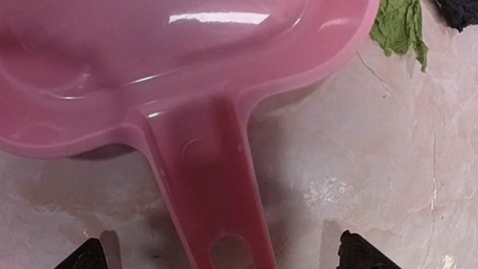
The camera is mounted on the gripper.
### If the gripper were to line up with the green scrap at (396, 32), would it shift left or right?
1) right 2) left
1

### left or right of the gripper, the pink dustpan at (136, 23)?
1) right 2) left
2

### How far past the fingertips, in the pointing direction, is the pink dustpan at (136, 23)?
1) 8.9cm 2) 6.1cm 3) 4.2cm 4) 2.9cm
3

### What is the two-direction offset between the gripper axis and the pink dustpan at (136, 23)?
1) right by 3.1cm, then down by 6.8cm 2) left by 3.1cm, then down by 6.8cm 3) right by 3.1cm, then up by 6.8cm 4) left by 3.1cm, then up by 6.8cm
4

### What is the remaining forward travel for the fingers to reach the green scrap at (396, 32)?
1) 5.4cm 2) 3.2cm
1

